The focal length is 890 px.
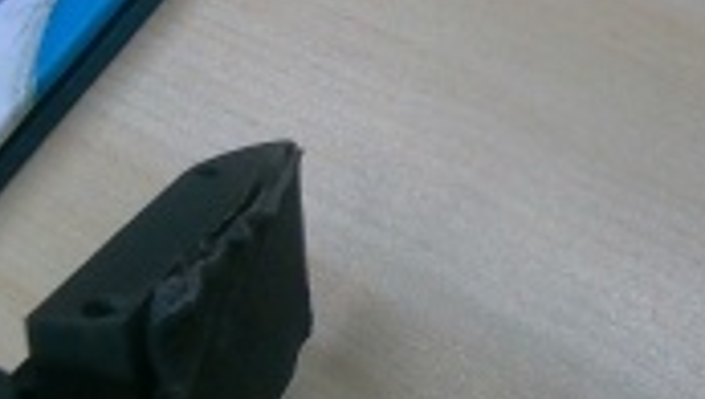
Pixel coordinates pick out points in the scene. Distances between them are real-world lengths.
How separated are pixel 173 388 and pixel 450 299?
60 mm

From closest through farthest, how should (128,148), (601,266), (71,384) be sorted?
(71,384)
(601,266)
(128,148)

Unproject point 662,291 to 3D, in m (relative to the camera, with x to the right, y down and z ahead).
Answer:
(0.042, 0.013, 0.116)

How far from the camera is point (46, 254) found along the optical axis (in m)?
0.146

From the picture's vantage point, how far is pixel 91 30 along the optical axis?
0.157 meters

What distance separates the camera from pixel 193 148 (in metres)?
0.148

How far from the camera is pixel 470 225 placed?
12.7 centimetres

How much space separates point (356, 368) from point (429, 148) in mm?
34

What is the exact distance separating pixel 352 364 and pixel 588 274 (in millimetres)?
34

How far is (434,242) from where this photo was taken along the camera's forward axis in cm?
12.8

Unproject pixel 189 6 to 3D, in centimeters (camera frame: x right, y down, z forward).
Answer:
(-2.7, -3.4, 15.9)

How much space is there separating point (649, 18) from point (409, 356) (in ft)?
0.210

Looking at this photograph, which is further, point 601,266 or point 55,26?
point 55,26

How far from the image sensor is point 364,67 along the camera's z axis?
14.5 centimetres

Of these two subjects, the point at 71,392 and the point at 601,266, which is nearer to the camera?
the point at 71,392

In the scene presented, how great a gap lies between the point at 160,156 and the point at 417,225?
44 mm

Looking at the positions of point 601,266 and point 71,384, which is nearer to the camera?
point 71,384

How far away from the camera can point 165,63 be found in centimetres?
15.6

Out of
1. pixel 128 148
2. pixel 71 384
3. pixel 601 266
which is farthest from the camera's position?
pixel 128 148

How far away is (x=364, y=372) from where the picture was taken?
124mm

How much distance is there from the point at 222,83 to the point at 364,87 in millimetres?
24

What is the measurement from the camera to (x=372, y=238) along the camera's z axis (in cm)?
13.1

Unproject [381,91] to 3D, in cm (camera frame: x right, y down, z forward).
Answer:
(0.5, -1.7, 14.2)
